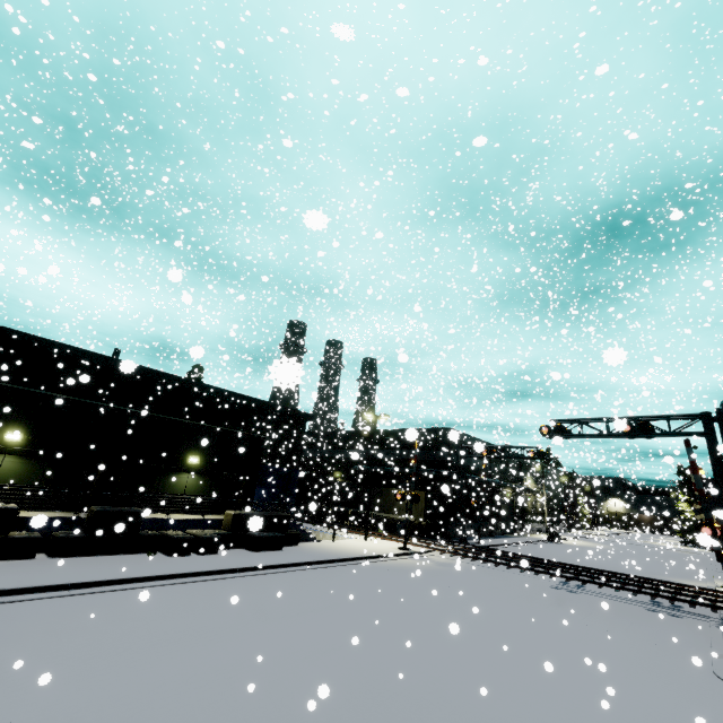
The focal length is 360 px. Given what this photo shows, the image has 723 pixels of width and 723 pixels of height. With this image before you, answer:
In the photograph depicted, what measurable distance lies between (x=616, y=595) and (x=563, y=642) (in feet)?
35.7

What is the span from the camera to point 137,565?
14336 millimetres

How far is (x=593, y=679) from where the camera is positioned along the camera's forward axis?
30.3ft

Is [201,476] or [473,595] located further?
[201,476]

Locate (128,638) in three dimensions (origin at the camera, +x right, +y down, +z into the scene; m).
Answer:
(-5.68, 6.75, 8.80)

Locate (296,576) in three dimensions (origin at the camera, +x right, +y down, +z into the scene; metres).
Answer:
(-2.93, 9.69, 16.28)

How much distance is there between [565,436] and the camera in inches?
889

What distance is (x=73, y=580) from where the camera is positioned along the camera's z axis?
1173cm

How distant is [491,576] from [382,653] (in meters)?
14.2

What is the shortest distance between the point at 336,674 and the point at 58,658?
5903 mm

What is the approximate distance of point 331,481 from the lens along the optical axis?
44.0m

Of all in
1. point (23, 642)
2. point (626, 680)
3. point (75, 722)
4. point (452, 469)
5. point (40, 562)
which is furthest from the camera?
point (452, 469)

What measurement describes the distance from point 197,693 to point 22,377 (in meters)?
23.8

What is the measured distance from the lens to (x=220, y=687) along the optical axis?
719 centimetres

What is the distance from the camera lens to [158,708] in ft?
20.8

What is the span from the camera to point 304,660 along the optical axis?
28.4 ft

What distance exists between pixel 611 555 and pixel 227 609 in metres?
43.3

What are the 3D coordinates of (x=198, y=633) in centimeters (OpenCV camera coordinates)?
(-429, 715, 951)

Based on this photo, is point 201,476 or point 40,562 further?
point 201,476

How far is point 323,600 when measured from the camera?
13312 mm

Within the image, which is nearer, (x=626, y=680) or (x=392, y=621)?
(x=626, y=680)

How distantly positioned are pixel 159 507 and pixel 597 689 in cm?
1977

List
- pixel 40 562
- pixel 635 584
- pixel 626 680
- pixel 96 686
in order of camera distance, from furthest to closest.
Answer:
pixel 635 584, pixel 40 562, pixel 626 680, pixel 96 686
